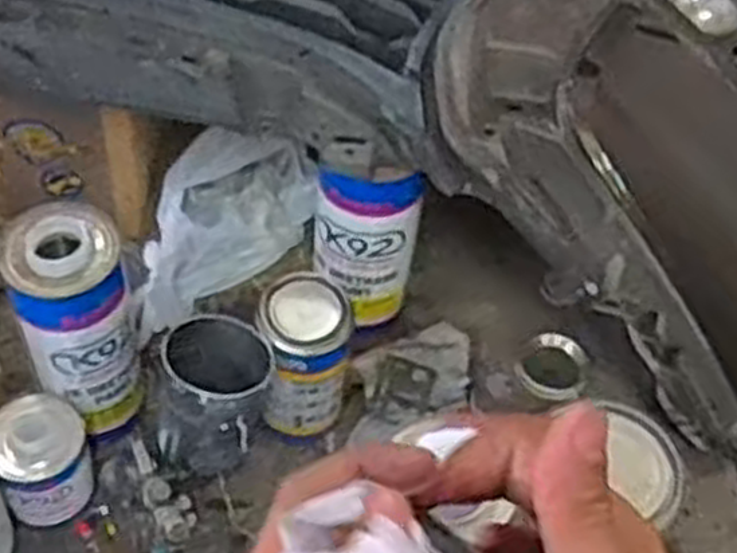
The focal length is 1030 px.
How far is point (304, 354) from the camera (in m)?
0.768
